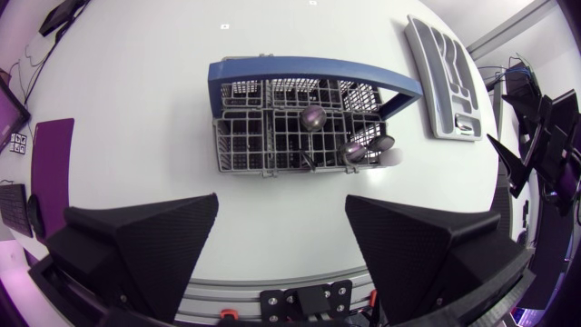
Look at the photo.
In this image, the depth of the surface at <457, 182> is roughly 41 centimeters.
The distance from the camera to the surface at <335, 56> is 40 centimeters.
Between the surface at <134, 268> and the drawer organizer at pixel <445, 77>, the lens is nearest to the surface at <134, 268>.
